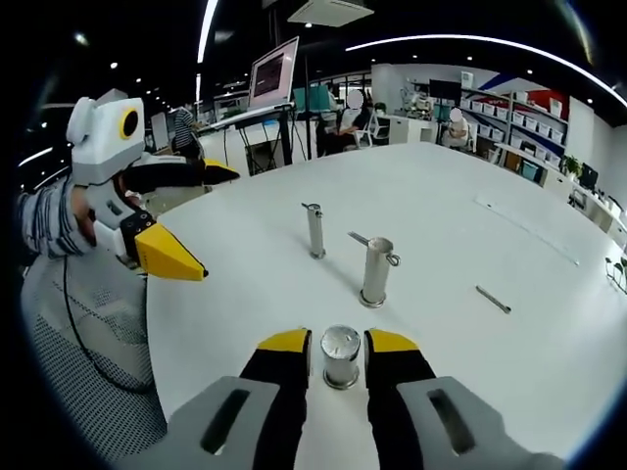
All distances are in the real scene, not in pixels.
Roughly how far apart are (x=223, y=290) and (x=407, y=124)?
11.266 ft

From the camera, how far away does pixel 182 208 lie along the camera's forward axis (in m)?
0.377

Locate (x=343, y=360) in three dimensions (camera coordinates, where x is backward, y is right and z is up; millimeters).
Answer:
(-86, 8, -58)

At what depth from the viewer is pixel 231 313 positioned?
0.175 m

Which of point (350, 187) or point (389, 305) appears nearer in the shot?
point (389, 305)

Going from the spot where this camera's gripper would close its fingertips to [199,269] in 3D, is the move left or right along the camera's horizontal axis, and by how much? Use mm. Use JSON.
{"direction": "left", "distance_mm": 73}

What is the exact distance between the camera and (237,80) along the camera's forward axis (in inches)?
146.97

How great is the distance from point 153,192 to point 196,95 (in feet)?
18.168

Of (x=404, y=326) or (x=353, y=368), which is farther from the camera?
(x=404, y=326)

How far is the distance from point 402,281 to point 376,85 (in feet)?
20.573

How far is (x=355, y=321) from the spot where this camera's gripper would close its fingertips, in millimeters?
49

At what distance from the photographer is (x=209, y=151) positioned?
1.576 m

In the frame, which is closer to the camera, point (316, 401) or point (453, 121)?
point (316, 401)

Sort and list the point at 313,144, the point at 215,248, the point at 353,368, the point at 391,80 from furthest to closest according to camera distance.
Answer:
the point at 391,80 → the point at 313,144 → the point at 215,248 → the point at 353,368

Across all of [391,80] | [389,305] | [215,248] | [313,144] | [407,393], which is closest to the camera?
[407,393]

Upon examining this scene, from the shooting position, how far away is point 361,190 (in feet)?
1.267

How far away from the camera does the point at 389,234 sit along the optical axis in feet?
0.881

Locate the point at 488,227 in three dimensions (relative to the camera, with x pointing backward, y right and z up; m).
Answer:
(-0.273, 0.276, 0.020)

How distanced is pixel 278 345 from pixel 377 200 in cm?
30.9

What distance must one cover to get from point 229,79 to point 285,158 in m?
5.118

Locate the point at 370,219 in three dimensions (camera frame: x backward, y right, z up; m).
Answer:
(-0.298, 0.066, 0.029)

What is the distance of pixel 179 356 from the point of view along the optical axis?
0.428 feet

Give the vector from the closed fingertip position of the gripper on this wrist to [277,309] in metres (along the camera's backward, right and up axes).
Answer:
(-0.055, -0.048, -0.003)

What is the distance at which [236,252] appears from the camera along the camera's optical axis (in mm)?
249

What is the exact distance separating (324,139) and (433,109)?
2.619 meters

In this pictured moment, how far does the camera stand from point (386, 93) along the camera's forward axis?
4481 mm

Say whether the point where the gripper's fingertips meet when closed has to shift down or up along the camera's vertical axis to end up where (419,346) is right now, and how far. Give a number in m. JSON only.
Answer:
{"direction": "down", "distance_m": 0.026}
